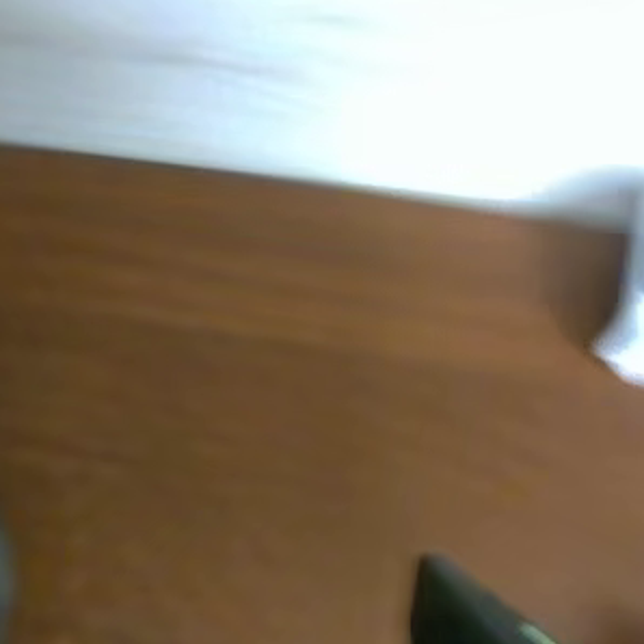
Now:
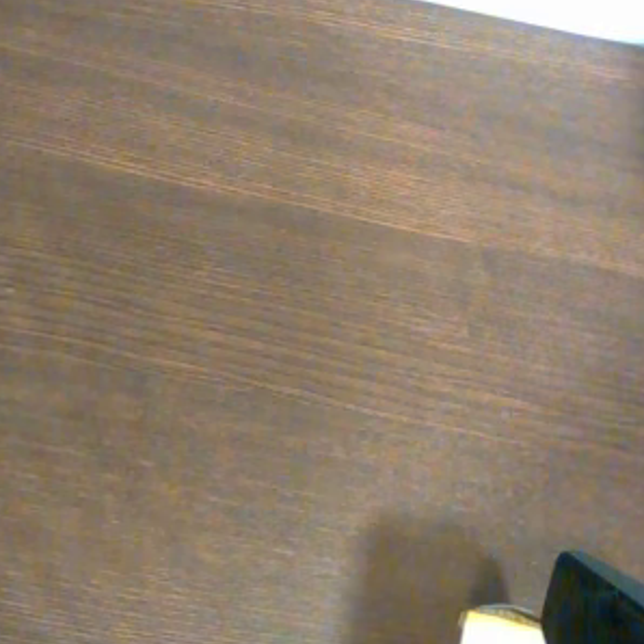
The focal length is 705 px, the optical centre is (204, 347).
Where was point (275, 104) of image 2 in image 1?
[282, 275]
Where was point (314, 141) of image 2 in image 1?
[310, 298]
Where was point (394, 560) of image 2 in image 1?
[380, 587]
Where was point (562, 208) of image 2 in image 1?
[489, 335]
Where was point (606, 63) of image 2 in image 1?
[511, 233]
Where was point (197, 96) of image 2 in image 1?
[229, 272]
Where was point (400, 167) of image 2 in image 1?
[371, 312]
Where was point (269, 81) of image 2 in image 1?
[277, 259]
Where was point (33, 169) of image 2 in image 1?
[121, 327]
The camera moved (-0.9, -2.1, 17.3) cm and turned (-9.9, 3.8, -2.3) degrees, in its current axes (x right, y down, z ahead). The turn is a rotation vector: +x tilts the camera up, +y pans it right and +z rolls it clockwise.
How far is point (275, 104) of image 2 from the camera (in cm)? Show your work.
In image 1: (282, 275)
Lens distortion: small
Without the rotation = (282, 275) rotated by (9.9, -3.8, 2.3) degrees = (242, 152)
Parallax in y = 152 - 104 = 48 px
Pixels from centre = 152 - 347 = -195 px
Depth = (focal length × move down - pixels from centre × move ahead) / parallax = (705 × (-2.1) - (-195) × 17.3) / 48 = (-1480.5 - (-3373.5)) / 48 = 1893 / 48 = 39.4 cm
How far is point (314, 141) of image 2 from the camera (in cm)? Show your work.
In image 1: (310, 298)
Lens distortion: small
Without the rotation = (310, 298) rotated by (9.9, -3.8, 2.3) degrees = (269, 177)
Parallax in x = 269 - 314 = -45 px
Pixels from centre = 269 - 204 = 65 px
Depth = (focal length × move right - pixels from centre × move ahead) / parallax = (705 × (-0.9) - 65 × 17.3) / (-45) = (-634.5 - 1124.5) / (-45) = -1759 / (-45) = 39.1 cm
